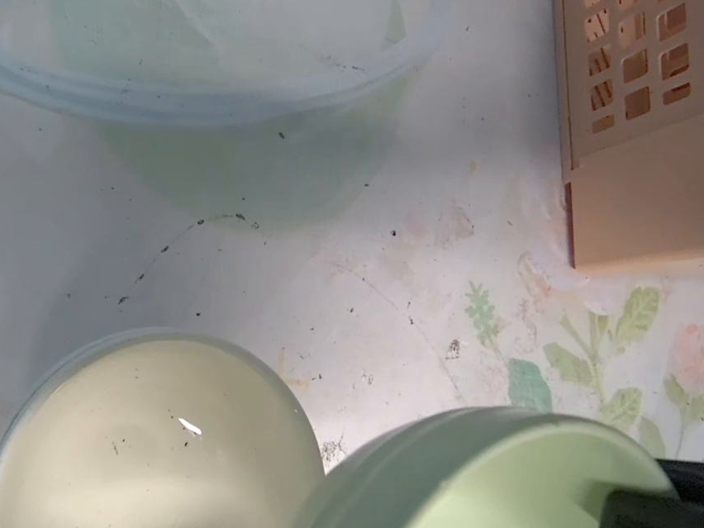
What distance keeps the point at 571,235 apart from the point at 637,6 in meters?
0.128

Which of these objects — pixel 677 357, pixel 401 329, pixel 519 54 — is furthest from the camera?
pixel 677 357

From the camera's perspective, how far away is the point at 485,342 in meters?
0.353

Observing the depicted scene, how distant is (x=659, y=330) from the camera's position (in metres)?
0.440

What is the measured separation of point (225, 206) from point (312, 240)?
0.051 metres

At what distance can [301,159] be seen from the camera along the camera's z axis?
0.299m

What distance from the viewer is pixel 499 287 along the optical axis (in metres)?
0.364

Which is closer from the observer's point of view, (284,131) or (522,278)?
(284,131)

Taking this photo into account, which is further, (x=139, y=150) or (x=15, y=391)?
(x=139, y=150)

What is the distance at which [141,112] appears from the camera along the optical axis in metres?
0.255

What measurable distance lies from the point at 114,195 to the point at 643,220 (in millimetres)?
295

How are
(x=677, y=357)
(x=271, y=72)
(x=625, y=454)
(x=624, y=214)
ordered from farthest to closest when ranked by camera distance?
1. (x=677, y=357)
2. (x=624, y=214)
3. (x=271, y=72)
4. (x=625, y=454)

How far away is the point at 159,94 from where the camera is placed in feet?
0.856

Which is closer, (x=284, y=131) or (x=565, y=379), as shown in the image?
(x=284, y=131)

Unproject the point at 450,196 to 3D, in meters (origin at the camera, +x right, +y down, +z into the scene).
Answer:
(0.054, -0.035, 0.351)

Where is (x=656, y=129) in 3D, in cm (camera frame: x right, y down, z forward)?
(16.4, -6.8, 35.9)

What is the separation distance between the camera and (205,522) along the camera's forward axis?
22.9 centimetres

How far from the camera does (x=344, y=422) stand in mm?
294

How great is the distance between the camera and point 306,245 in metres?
0.294

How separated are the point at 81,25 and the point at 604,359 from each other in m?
0.368

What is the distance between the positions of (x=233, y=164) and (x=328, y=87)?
0.072m

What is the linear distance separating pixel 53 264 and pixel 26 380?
49mm

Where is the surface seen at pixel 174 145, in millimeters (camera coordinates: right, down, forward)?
(-87, -53, 262)
